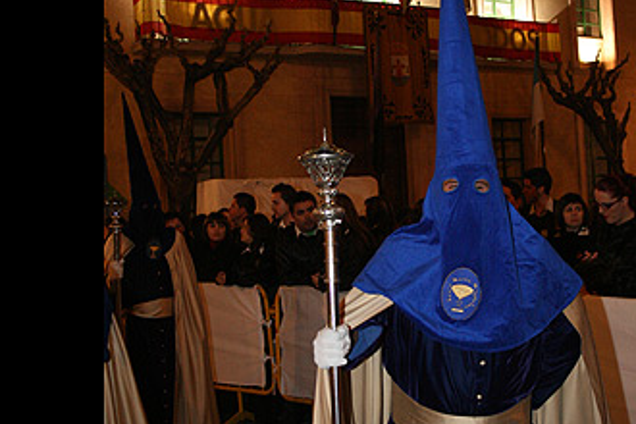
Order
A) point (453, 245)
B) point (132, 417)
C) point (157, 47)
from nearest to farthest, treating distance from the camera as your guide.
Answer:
point (453, 245) < point (132, 417) < point (157, 47)

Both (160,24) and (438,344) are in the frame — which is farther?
(160,24)

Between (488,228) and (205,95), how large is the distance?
45.9ft

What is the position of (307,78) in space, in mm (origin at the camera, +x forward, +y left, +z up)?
(17001, 230, 2958)

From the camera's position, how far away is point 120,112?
590 inches

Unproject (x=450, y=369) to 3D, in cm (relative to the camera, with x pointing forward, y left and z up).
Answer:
(280, -48, -57)

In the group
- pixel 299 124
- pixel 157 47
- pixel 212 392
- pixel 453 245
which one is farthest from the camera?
pixel 299 124

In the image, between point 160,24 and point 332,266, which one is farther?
point 160,24

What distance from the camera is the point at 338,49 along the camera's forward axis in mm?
16821

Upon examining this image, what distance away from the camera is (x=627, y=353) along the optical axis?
5.01 m

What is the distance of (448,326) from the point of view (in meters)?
2.65

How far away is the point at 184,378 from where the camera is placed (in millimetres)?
6371

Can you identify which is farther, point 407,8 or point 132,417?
point 407,8

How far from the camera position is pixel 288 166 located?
55.4 ft

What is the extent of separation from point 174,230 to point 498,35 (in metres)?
14.2

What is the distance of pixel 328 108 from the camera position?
17294 millimetres

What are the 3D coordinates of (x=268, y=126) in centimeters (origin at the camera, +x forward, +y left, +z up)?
(1667, 105, 185)

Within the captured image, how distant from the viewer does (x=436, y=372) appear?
2.84m

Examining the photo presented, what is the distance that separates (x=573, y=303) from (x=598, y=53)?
19.9 metres

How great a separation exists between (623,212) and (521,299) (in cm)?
319

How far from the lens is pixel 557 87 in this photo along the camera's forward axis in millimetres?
20521

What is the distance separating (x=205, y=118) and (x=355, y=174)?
3.95m

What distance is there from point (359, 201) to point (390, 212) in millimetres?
2002
